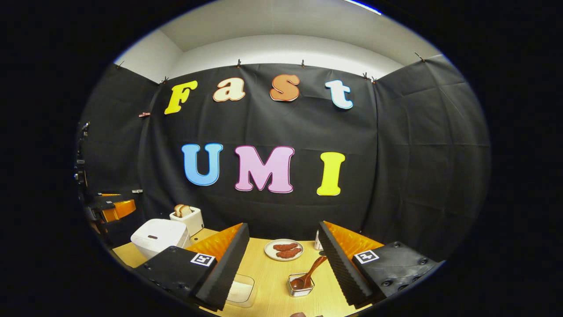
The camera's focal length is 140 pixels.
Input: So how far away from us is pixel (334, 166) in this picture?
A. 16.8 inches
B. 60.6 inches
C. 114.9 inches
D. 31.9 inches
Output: D.
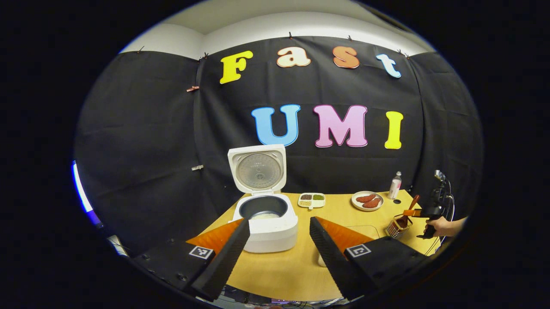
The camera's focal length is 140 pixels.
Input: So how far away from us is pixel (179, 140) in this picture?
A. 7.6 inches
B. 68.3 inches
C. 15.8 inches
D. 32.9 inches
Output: D.
